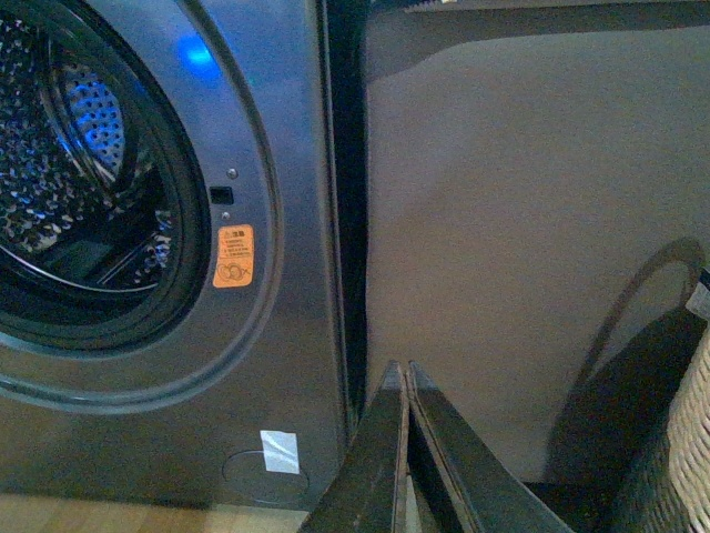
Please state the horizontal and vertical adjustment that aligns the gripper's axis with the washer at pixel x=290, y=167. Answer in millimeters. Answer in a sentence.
Aligning the claw with the washer at pixel x=290, y=167 in the gripper frame takes 56 mm to the left and 26 mm down.

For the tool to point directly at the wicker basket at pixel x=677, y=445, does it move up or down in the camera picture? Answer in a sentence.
In my own camera frame, to point at the wicker basket at pixel x=677, y=445 I have to go down.

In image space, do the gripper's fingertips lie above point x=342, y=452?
Yes.

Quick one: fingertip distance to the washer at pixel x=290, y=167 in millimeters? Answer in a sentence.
The gap from the gripper tips to the washer at pixel x=290, y=167 is around 249 mm.

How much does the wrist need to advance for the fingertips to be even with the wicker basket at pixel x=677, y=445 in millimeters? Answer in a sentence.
Projected onto the approach axis, the distance from the fingertips to the wicker basket at pixel x=677, y=445 comes to 140 mm.

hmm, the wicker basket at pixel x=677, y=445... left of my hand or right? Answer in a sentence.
In the photo, the wicker basket at pixel x=677, y=445 is found to the right of the gripper.

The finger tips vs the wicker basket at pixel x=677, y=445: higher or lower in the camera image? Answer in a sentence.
The finger tips are higher in the camera image.

